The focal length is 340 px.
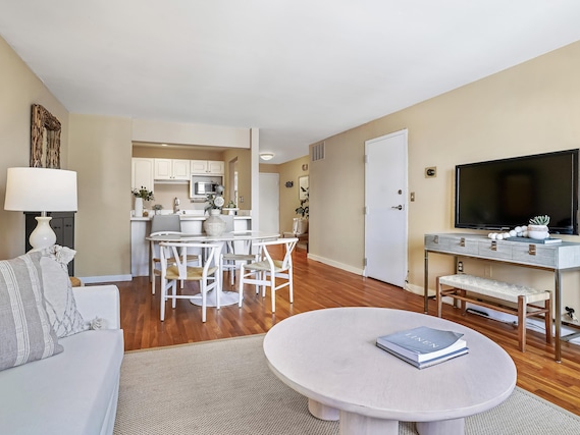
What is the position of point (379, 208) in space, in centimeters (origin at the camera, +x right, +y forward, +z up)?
(127, 478, 13)

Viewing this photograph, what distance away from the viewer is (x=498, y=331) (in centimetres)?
283

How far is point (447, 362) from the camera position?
124 centimetres

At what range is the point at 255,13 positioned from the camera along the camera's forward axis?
7.32ft

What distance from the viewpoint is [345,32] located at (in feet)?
8.06

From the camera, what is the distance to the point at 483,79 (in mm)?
3292

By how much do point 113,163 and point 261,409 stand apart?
423 centimetres

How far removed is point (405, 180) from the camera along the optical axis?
4.30 m

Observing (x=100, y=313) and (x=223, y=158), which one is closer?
(x=100, y=313)

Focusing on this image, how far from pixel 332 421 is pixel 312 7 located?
7.81ft

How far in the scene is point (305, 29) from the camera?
2.42 meters

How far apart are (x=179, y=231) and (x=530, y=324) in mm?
4134

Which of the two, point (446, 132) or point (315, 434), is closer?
point (315, 434)

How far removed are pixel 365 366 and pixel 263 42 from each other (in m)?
2.40

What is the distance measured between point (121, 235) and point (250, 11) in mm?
3782

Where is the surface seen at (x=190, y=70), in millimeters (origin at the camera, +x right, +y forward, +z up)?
(-932, 3168, 1371)

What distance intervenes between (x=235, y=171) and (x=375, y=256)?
4.01 m

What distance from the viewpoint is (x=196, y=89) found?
3.65 meters

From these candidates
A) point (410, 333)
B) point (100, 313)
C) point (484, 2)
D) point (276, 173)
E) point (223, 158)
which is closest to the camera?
point (410, 333)

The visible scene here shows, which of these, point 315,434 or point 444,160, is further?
point 444,160

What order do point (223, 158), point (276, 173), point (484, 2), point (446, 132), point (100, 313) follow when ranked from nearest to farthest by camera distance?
1. point (100, 313)
2. point (484, 2)
3. point (446, 132)
4. point (223, 158)
5. point (276, 173)

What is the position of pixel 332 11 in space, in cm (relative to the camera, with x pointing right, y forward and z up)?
(28, 220, 134)

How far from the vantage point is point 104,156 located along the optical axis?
475 centimetres
